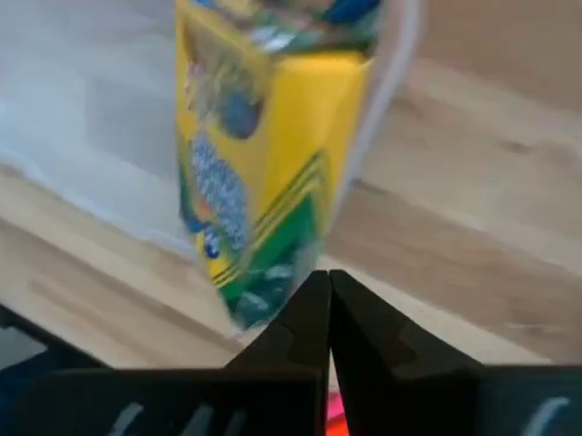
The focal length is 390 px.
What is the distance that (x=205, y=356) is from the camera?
0.861 feet

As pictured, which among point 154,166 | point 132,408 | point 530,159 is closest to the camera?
point 132,408

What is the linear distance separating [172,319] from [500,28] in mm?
235

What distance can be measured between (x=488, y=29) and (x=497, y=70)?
15 millimetres

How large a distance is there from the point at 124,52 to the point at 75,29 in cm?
2.9

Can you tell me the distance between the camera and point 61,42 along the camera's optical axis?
19.6 centimetres

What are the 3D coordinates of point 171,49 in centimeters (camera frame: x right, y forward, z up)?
(-5.4, 17.7, 7.6)

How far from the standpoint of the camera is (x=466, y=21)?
13.6 cm

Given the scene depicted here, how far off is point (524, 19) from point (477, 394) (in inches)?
5.51

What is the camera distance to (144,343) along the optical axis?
279 millimetres

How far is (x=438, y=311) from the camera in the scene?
19.0 centimetres

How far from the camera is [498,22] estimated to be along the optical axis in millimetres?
133

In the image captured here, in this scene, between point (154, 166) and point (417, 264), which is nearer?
point (417, 264)

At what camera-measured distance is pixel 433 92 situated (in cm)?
14.9

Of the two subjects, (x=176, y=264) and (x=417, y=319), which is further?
(x=176, y=264)

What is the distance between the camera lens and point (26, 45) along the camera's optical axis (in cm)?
20.3

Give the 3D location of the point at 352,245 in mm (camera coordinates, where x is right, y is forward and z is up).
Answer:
(30, 191, -13)
